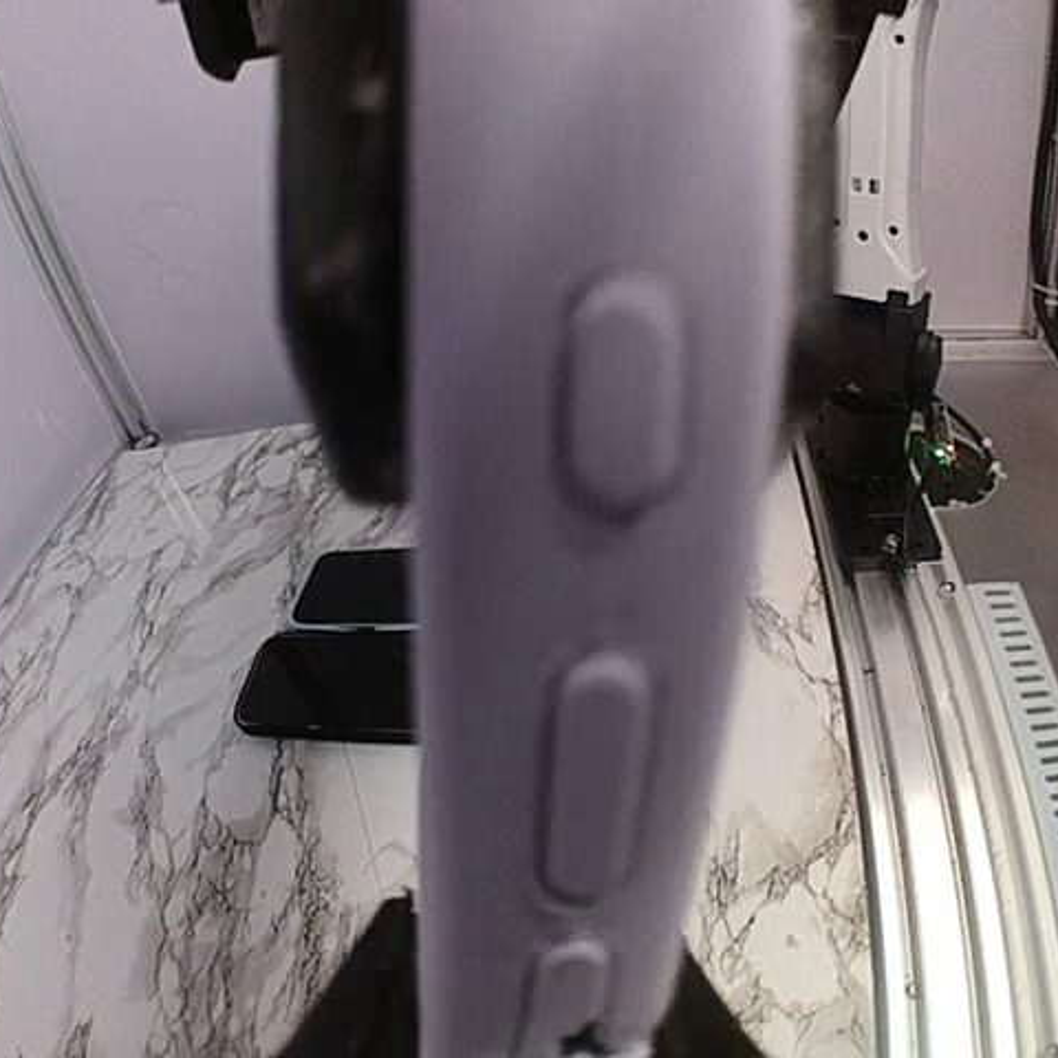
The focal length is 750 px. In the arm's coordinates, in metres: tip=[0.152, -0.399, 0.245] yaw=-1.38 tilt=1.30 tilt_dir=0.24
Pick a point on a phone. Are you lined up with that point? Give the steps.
Phone: at (318, 684)
Going straight down, the gripper lands: below the picture
Offset right in the picture ≈ -0.165 m
Offset up in the picture ≈ 0.241 m
Picture right, in the arm's axes = (cos(yaw), sin(yaw)) = (cos(-1.38), sin(-1.38)) = (0.190, -0.982)
Picture up, in the arm's axes = (-sin(yaw), cos(yaw)) = (0.982, 0.190)
Move = offset right × picture right + offset up × picture up = -0.165 × (0.190, -0.982) + 0.241 × (0.982, 0.190) = (0.205, 0.208) m
New position = tip + move = (0.152, -0.399) + (0.205, 0.208) = (0.357, -0.191) m
Distance to move = √(0.205² + 0.208²) = 0.292 m
Lined up (within 0.02 m)? 0.292 ≥ 0.02, so no
